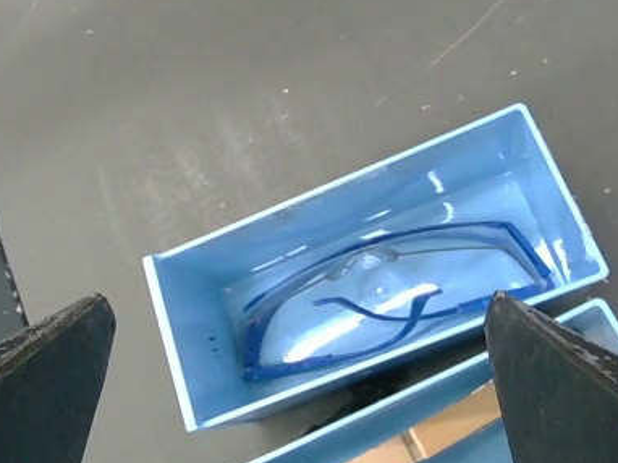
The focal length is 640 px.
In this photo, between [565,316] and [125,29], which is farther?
[125,29]

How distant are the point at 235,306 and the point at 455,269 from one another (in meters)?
0.111

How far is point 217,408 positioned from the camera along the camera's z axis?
10.46 inches

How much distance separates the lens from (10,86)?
0.406 meters

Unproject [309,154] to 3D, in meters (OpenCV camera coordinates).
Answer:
(0.000, -0.041, 0.343)

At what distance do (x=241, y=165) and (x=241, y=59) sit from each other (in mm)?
66

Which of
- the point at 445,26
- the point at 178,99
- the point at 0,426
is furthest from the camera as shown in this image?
the point at 178,99

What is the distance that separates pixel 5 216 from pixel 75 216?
0.048 metres

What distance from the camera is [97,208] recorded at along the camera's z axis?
36.7 centimetres

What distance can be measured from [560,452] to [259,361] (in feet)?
0.724

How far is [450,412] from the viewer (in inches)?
9.76

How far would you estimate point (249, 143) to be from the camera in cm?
35.3

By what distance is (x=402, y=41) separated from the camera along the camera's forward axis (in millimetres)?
346

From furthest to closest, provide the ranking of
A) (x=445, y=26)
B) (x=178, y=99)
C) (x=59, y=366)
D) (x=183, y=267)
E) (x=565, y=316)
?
1. (x=178, y=99)
2. (x=445, y=26)
3. (x=183, y=267)
4. (x=565, y=316)
5. (x=59, y=366)

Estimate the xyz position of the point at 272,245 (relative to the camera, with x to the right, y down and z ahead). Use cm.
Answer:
(-1.7, 0.6, 29.5)

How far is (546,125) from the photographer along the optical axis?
12.42 inches

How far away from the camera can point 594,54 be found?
0.318 m

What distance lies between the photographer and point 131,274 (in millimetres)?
351

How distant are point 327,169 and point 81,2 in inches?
8.15

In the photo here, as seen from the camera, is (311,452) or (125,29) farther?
(125,29)

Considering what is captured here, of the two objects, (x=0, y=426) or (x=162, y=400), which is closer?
(x=0, y=426)

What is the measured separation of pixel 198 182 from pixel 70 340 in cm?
23.6

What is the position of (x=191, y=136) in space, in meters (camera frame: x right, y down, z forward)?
(-0.067, -0.054, 0.364)
